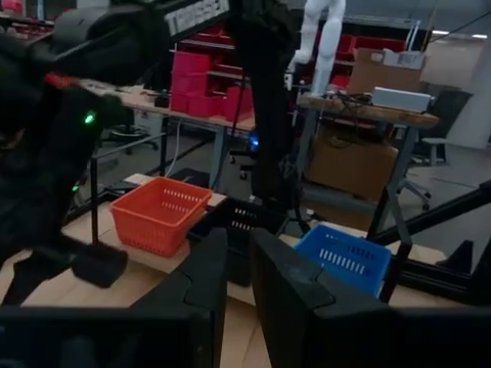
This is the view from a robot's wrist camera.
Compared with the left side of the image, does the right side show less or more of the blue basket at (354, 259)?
more

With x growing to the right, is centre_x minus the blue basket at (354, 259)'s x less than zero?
yes

